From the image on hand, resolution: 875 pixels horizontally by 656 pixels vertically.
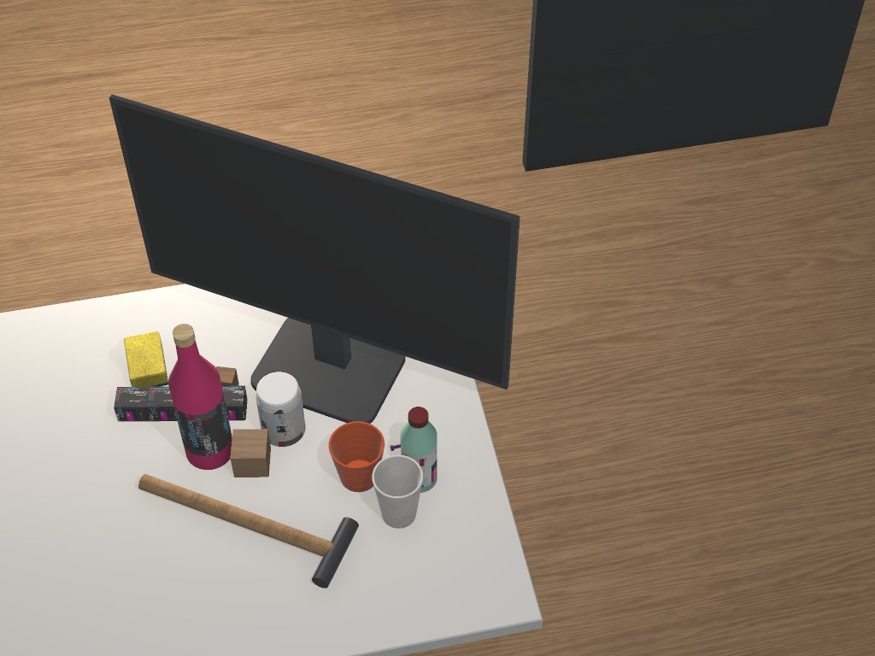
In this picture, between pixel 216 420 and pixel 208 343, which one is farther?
pixel 208 343

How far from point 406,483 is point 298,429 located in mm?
201

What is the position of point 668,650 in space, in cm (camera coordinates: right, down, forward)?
(44.0, 61.4, 270.3)

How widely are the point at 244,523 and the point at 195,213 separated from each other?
0.473 metres

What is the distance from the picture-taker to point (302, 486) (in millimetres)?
2200

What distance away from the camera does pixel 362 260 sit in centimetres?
207.1

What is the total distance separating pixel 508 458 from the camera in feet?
9.752

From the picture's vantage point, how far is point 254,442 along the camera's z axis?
2.186 m

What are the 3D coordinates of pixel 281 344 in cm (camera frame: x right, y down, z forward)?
(-25.9, 2.8, 235.9)

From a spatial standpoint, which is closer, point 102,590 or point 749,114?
point 102,590

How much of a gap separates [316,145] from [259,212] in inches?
58.83

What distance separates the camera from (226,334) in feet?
7.826

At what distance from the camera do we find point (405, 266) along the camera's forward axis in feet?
6.700

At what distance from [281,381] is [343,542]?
0.877 ft

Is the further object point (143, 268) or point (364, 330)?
point (143, 268)

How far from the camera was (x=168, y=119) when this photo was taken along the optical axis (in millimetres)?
2002

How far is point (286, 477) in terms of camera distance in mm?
2211

